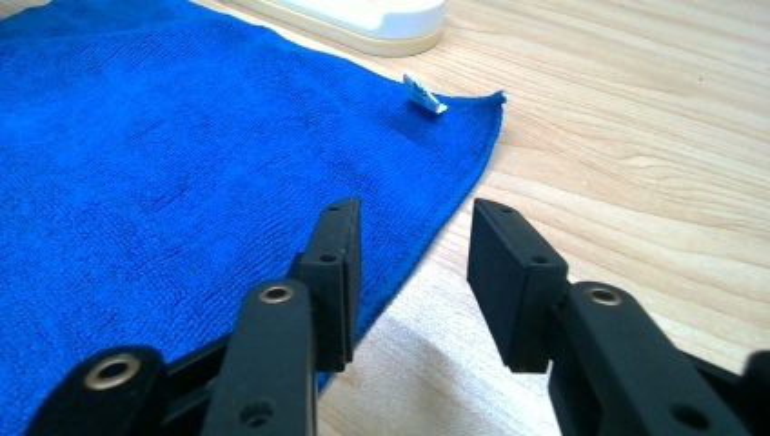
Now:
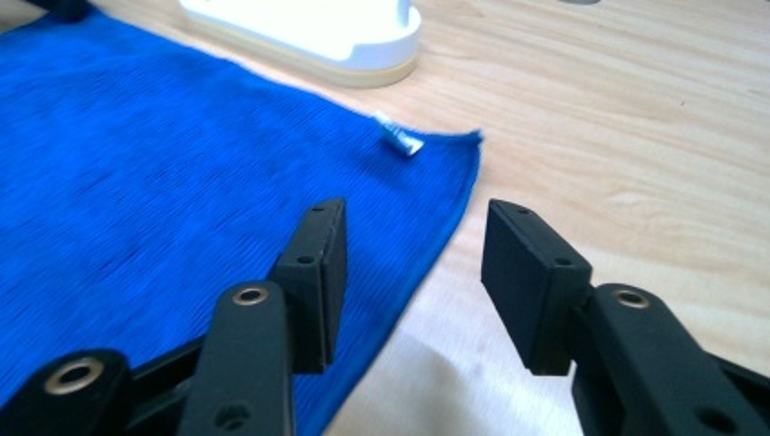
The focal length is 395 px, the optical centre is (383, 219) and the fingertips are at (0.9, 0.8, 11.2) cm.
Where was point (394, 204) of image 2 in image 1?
[421, 157]
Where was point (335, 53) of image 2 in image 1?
[365, 22]
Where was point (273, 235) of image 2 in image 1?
[310, 179]
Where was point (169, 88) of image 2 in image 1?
[210, 50]
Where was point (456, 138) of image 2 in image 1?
[480, 101]
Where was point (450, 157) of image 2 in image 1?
[473, 118]
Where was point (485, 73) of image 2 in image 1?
[508, 46]
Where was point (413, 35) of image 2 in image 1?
[439, 7]
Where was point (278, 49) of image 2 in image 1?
[311, 18]
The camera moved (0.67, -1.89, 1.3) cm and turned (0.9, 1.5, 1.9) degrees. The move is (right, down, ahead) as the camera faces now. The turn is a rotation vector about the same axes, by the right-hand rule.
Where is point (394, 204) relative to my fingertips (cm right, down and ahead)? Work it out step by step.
Match in image 1: (421, 157)
Lens distortion: small
Corrected for the turn = (421, 157) rotated by (-0.9, -1.5, -1.9) degrees = (409, 162)
Parallax in y = 162 - 204 = -42 px
Pixels from centre = 162 - 219 = -57 px
Depth = (focal length * move down - pixels from centre * move ahead) / parallax = (395 * (-1.89) - (-57) * 1.3) / (-42) = (-746.55 - (-74.1)) / (-42) = -672.45 / (-42) = 16.0 cm
Right of the camera = (x - centre x) * depth / focal length = (394 - 383) * 16.0 / 395 = 0.4 cm
Down from the camera = (y - centre y) * depth / focal length = (204 - 219) * 16.0 / 395 = -0.6 cm
From the fingertips = (right, down, depth) - fingertips = (0.4, -0.6, 16.0) - (0.9, 0.8, 11.2) = (-0.5, -1.4, 4.8) cm
Between the fingers? no
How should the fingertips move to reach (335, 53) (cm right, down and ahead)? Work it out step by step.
Match in image 1: (365, 22)
Lens distortion: small
Corrected for the turn = (365, 22) rotated by (-0.9, -1.5, -1.9) degrees = (348, 30)
Parallax in y = 30 - 53 = -23 px
Pixels from centre = 30 - 219 = -189 px
Depth = (focal length * move down - pixels from centre * move ahead) / parallax = (395 * (-1.89) - (-189) * 1.3) / (-23) = (-746.55 - (-245.7)) / (-23) = -500.85 / (-23) = 21.8 cm
Right of the camera = (x - centre x) * depth / focal length = (335 - 383) * 21.8 / 395 = -2.6 cm
Down from the camera = (y - centre y) * depth / focal length = (53 - 219) * 21.8 / 395 = -9.2 cm
From the fingertips = (right, down, depth) - fingertips = (-2.6, -9.2, 21.8) - (0.9, 0.8, 11.2) = (-3.5, -10.0, 10.6) cm
Between the fingers? no
